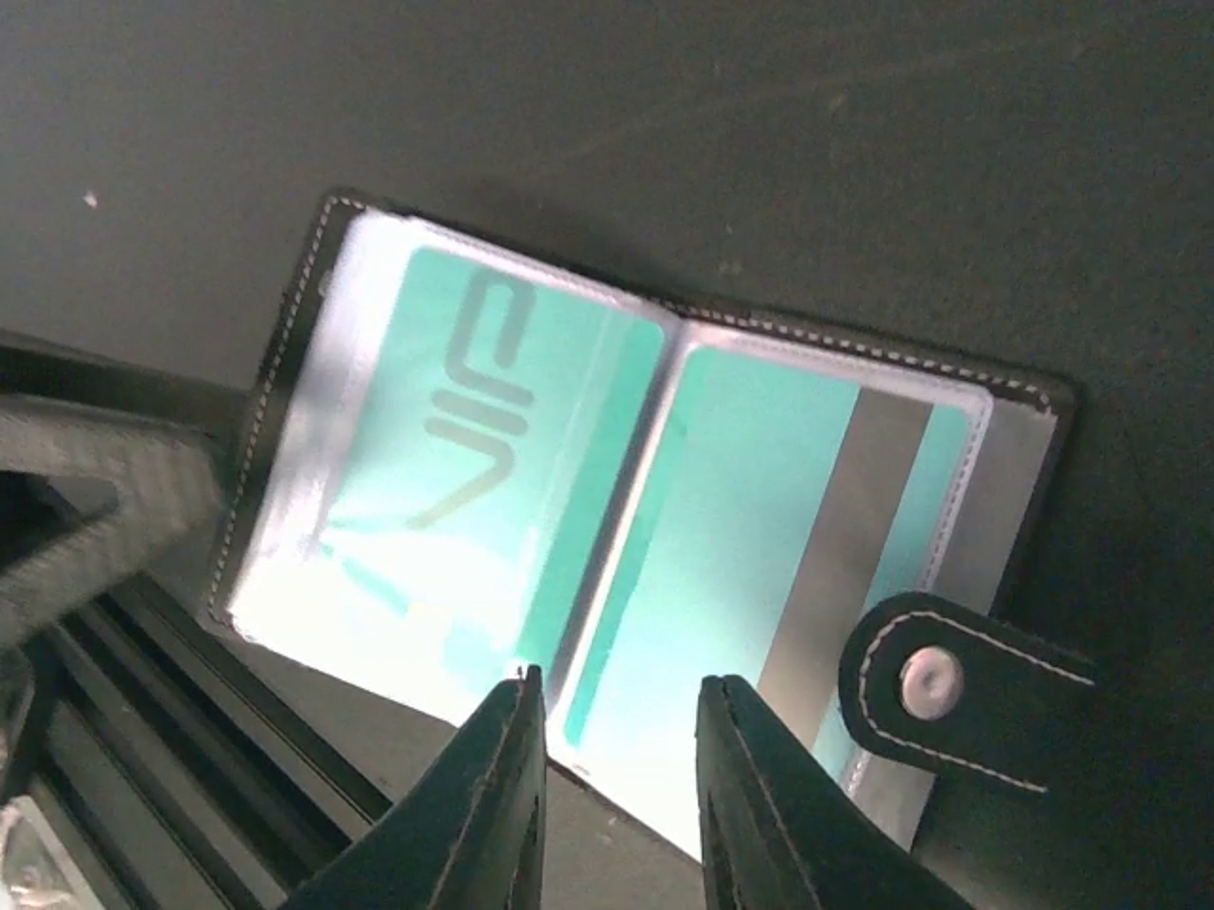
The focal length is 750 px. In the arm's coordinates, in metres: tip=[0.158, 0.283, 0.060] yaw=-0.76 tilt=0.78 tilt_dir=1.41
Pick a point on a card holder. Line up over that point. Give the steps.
Card holder: at (516, 463)
Where the gripper would land: (733, 679)
Gap right in the picture: about -0.038 m
Gap up in the picture: about 0.040 m
Picture right, in the arm's axes = (cos(yaw), sin(yaw)) = (cos(-0.76), sin(-0.76)) = (0.725, -0.689)
Picture up, in the arm's axes = (-sin(yaw), cos(yaw)) = (0.689, 0.725)
Move = gap right * picture right + gap up * picture up = -0.038 * (0.725, -0.689) + 0.040 * (0.689, 0.725) = (0.000, 0.055) m
Goal = tip + move = (0.158, 0.283) + (0.000, 0.055) = (0.158, 0.338) m
Length of the move = sqrt(0.000^2 + 0.055^2) = 0.055 m
Lined up already (within 0.02 m)? 0.055 >= 0.02, so no
